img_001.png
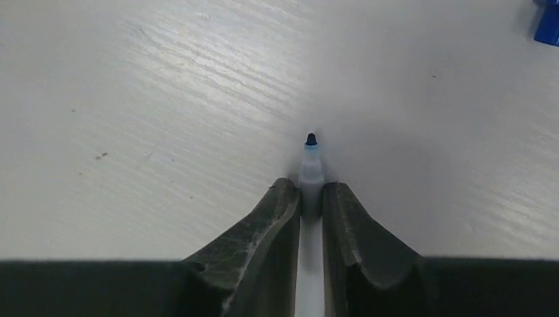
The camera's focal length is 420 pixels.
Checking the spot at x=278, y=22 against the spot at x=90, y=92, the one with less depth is the spot at x=278, y=22.
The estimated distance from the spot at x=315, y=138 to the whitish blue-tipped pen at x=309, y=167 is 1 centimetre.
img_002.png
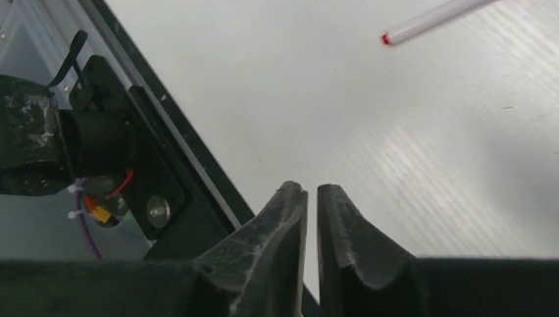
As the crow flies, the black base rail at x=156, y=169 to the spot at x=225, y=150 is 8 centimetres.
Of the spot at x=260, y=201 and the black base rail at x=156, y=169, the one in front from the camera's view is the spot at x=260, y=201.
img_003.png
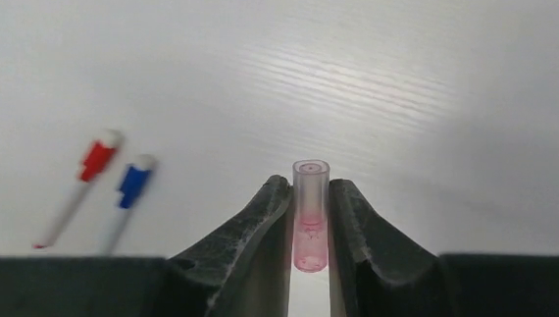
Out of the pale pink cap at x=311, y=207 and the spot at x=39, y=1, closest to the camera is the pale pink cap at x=311, y=207.
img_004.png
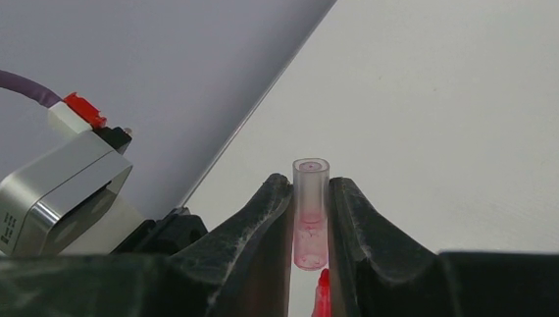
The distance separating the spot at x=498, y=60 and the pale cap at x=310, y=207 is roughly 45 centimetres.
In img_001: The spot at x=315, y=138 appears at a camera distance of 14 centimetres.
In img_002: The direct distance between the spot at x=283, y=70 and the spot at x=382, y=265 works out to 27 centimetres.
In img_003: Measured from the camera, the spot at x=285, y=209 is 11 centimetres away.
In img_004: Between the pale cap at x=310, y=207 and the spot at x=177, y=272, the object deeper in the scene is the pale cap at x=310, y=207.
